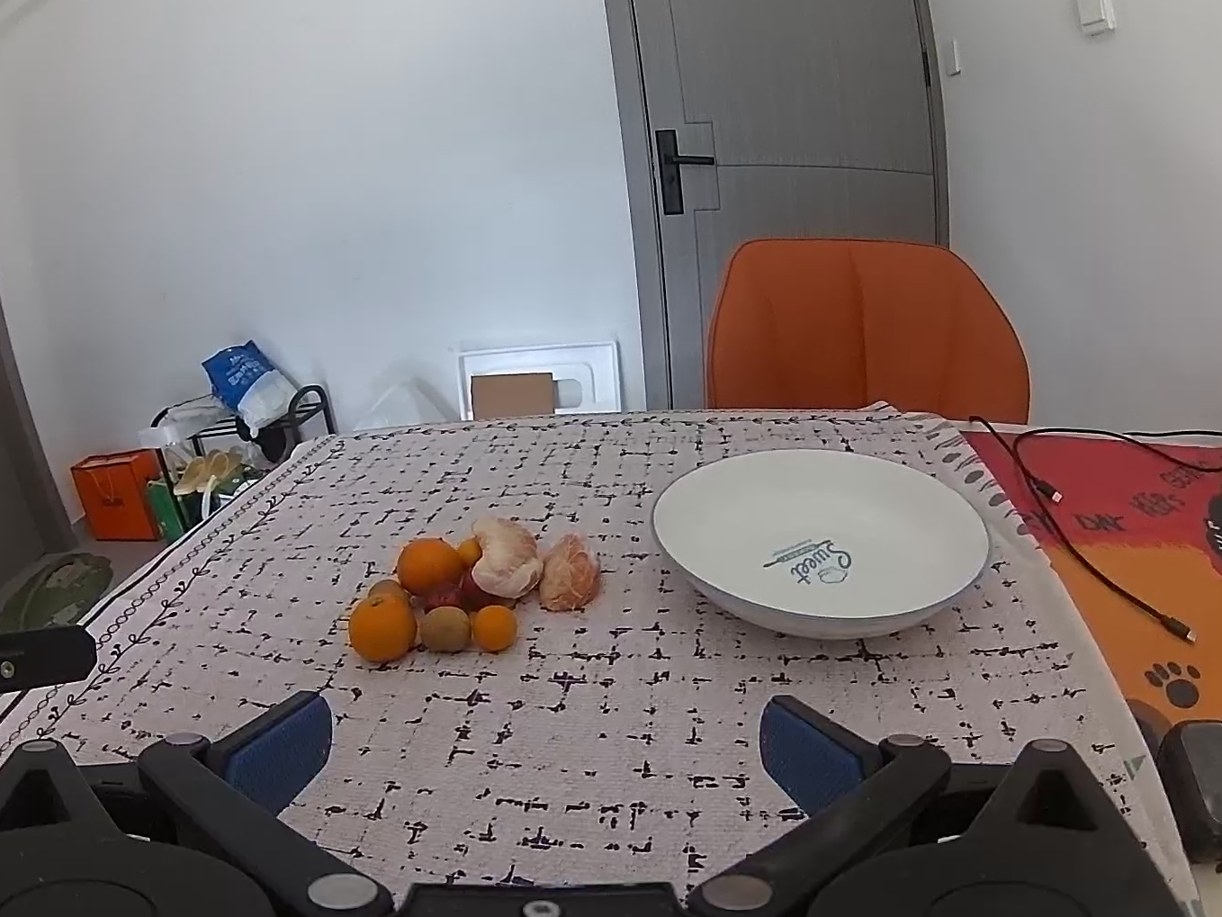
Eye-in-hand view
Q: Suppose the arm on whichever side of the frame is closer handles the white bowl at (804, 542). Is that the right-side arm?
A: Yes.
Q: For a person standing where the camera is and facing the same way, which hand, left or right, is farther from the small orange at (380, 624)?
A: Right.
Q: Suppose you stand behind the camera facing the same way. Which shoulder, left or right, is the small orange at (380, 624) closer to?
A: Left.
